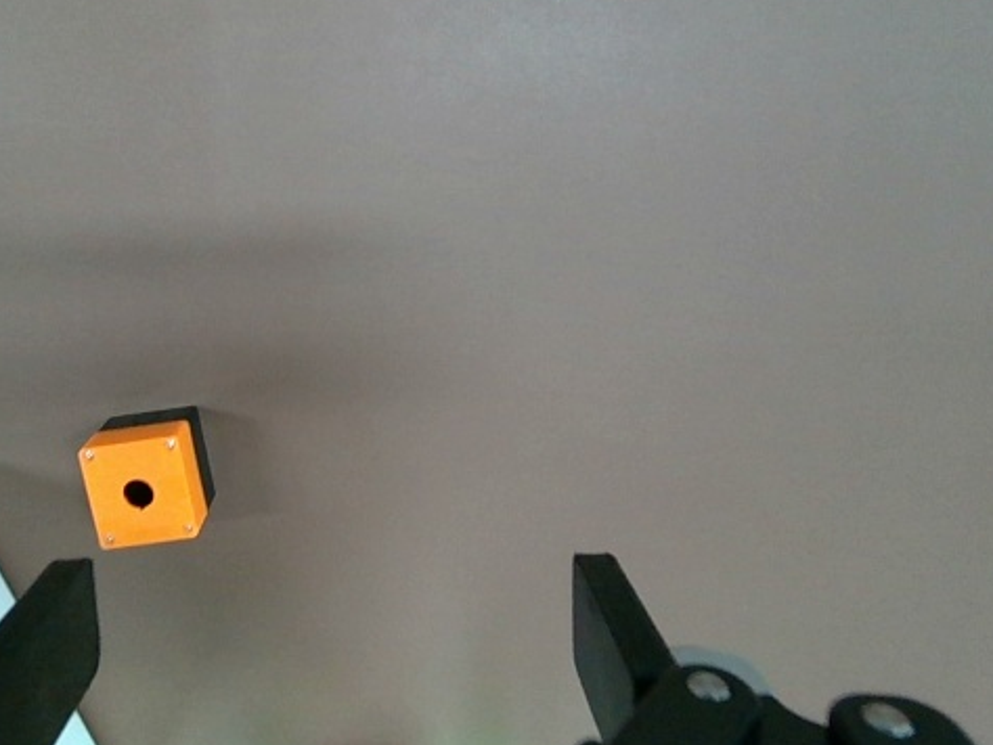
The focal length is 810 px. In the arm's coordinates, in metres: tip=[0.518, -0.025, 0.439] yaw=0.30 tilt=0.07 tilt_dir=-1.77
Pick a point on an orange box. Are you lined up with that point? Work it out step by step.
Orange box: at (143, 467)
Spot straight below the gripper: (386, 249)
Error right in the image ≈ -0.174 m
Error up in the image ≈ -0.145 m
Image right, in the arm's axes = (cos(yaw), sin(yaw)) = (cos(0.30), sin(0.30)) = (0.955, 0.296)
Image up, in the arm's axes = (-sin(yaw), cos(yaw)) = (-0.296, 0.955)
Move = error right × image right + error up × image up = -0.174 × (0.955, 0.296) + (-0.145) × (-0.296, 0.955) = (-0.123, -0.190) m
Target = tip + move = (0.518, -0.025) + (-0.123, -0.190) = (0.395, -0.215) m
Distance to move = √((-0.123)² + (-0.190)²) = 0.226 m
Lined up (within 0.02 m)? 0.226 ≥ 0.02, so no
